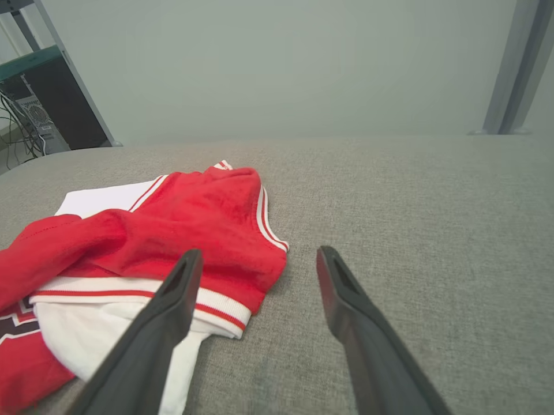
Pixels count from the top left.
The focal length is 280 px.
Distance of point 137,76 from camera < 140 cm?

Yep.

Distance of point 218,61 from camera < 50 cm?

Nope.

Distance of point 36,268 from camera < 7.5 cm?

Nope.

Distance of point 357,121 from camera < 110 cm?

Yep.

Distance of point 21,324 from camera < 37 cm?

Yep.

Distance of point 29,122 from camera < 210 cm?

Yep.

